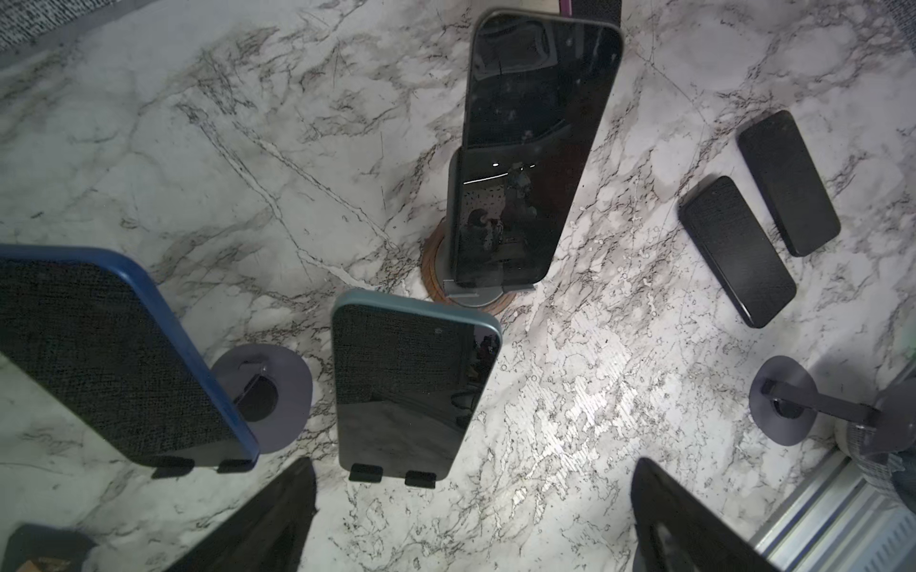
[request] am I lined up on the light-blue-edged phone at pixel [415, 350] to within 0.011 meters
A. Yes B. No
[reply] B.
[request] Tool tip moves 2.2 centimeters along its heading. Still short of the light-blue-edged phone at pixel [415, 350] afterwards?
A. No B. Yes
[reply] B.
